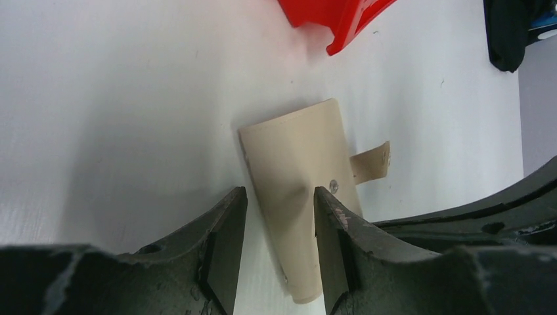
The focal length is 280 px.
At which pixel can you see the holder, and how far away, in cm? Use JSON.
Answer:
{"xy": [295, 151], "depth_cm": 15.6}

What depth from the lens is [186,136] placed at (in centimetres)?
13.6

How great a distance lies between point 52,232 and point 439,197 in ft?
1.063

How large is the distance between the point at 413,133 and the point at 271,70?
0.570 feet

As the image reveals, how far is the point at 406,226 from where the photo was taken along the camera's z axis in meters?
0.160

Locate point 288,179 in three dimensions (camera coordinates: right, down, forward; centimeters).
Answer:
(0.3, 1.1, 15.4)

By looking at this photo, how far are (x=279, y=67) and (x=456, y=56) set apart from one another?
0.307 m

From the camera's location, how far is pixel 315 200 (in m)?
0.143

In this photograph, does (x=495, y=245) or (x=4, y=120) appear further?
(x=495, y=245)

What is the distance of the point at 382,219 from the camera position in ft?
0.771

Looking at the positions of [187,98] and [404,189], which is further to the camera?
[404,189]

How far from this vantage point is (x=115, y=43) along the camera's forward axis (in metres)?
0.120

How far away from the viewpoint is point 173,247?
75mm

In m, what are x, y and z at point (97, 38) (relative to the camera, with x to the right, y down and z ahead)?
(-0.077, -0.050, 0.116)

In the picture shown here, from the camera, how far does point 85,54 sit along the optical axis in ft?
0.372

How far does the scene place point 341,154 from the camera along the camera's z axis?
0.183 metres

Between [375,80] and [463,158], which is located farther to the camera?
[463,158]

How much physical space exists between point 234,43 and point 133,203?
98 millimetres
